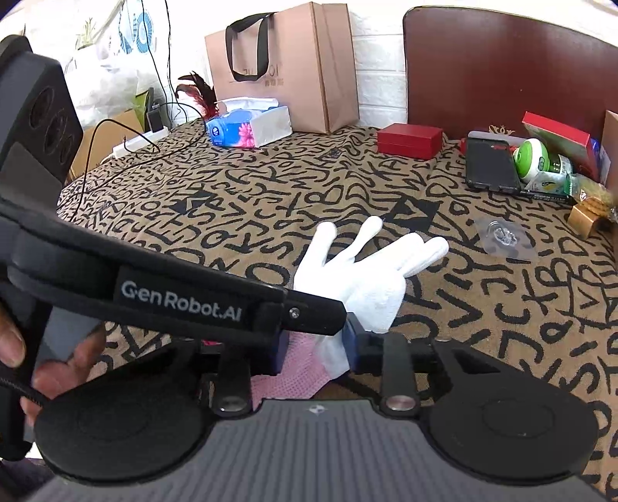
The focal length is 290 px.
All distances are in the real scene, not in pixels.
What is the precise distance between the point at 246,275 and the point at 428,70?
0.464m

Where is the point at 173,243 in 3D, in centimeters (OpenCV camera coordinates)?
(-15.4, -0.9, 28.1)

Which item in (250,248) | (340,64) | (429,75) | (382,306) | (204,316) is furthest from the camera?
(340,64)

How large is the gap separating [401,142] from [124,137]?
99.3 centimetres

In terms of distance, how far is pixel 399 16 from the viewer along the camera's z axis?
383mm

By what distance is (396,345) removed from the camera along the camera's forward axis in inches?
3.36

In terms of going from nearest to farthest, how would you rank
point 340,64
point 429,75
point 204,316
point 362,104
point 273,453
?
point 273,453 < point 204,316 < point 429,75 < point 340,64 < point 362,104

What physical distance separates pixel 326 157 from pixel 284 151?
0.080 m

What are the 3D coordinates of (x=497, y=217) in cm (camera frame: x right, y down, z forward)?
(18.0, -3.4, 24.8)

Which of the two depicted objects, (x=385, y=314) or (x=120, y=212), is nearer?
(x=385, y=314)

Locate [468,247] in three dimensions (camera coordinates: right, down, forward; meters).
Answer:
(0.127, -0.003, 0.220)

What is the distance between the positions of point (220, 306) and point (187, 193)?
353 mm

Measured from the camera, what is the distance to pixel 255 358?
81 millimetres

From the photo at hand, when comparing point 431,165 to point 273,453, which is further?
point 431,165

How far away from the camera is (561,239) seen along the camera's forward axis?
21.0 centimetres

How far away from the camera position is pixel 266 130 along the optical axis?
483 mm

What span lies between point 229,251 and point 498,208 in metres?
0.276

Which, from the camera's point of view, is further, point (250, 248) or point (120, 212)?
point (120, 212)

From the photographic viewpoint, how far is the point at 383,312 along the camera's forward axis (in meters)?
0.144

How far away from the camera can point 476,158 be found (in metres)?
0.319

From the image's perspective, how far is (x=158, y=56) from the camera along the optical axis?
0.814 metres

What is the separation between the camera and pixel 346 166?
35.5cm

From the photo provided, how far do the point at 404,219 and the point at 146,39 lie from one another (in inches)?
52.41
